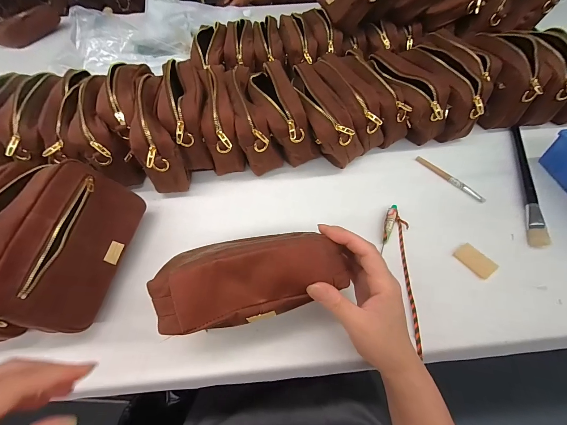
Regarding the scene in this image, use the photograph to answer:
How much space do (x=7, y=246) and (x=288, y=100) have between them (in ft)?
1.218

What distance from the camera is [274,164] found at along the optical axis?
45.4 cm

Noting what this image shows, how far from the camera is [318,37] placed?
0.568 meters

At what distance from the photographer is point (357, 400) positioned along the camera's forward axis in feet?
1.510

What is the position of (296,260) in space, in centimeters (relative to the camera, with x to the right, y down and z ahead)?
(1.2, 4.4, 24.3)

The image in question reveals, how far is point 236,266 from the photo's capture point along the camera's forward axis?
0.239 metres

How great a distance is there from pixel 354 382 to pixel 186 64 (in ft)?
2.093

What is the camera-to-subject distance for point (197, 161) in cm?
42.8

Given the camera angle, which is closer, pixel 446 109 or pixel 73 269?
pixel 73 269

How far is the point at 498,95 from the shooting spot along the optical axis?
0.500 metres

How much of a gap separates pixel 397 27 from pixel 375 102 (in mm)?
336

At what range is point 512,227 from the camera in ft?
1.287

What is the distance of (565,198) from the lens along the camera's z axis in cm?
44.6

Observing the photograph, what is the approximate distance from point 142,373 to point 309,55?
0.621 meters

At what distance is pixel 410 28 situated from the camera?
1.988 feet

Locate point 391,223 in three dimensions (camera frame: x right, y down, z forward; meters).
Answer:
(0.161, 0.016, 0.391)

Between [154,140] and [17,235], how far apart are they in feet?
0.600

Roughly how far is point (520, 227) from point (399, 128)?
0.243 metres

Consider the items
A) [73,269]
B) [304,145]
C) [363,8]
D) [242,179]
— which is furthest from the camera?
[363,8]

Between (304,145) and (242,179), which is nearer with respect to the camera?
(304,145)

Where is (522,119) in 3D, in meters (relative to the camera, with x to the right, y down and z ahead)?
(0.492, -0.192, 0.539)

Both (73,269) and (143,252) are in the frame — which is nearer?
(73,269)

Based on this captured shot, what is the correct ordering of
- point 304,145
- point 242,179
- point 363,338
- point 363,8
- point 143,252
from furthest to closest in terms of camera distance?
1. point 363,8
2. point 242,179
3. point 304,145
4. point 143,252
5. point 363,338
